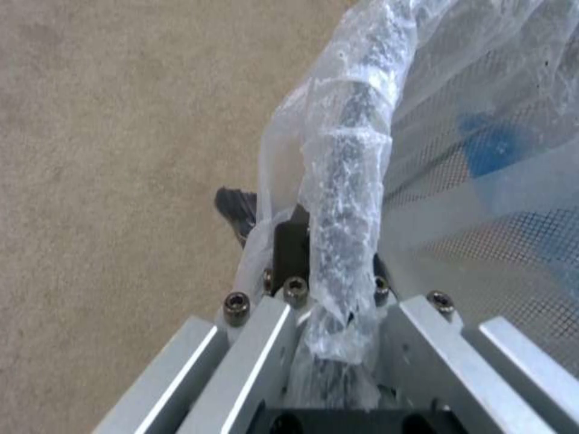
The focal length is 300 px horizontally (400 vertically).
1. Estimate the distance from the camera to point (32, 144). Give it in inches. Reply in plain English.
16.7 in or so.
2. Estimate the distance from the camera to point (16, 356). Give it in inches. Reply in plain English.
13.0 in or so.
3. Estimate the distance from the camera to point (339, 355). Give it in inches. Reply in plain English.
3.4 in or so.
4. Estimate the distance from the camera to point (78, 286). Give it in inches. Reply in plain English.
14.6 in or so.
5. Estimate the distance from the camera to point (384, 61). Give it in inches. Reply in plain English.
4.0 in or so.
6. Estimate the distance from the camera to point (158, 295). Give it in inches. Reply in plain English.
15.7 in or so.
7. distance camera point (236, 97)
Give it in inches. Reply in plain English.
I'd estimate 22.2 in.
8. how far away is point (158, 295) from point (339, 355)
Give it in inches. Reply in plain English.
I'd say 14.5 in.
